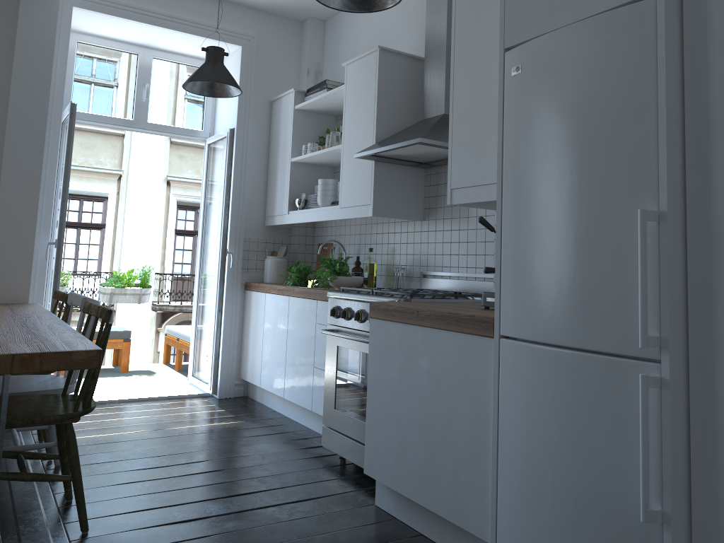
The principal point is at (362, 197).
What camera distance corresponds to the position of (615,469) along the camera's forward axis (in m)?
1.66

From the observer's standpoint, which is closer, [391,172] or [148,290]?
[391,172]

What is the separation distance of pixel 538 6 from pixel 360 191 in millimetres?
1934

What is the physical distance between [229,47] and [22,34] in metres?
1.53

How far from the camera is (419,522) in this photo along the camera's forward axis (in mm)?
2456

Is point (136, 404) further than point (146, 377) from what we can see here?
No

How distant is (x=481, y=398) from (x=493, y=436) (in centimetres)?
13

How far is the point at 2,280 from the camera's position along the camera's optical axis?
3.85 meters

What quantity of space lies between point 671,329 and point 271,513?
71.3 inches

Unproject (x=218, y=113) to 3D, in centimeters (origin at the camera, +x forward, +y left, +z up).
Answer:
(529, 122, 71)

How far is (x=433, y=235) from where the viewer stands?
3.78 metres

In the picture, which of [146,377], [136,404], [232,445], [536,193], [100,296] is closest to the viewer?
[536,193]

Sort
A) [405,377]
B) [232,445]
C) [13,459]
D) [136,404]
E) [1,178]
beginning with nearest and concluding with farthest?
[405,377]
[13,459]
[232,445]
[1,178]
[136,404]

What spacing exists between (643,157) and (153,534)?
2167mm

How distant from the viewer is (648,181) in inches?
66.0

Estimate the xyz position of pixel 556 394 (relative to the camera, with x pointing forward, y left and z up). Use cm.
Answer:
(184, -58, -58)

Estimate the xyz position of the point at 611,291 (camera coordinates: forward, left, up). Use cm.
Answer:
(173, -69, -26)

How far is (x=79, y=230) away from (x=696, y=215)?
12.2 meters

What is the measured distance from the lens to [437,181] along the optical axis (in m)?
3.80

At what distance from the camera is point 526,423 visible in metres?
1.93

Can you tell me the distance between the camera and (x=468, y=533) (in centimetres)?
222

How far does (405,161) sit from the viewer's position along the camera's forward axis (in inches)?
150

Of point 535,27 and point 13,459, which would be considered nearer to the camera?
point 535,27
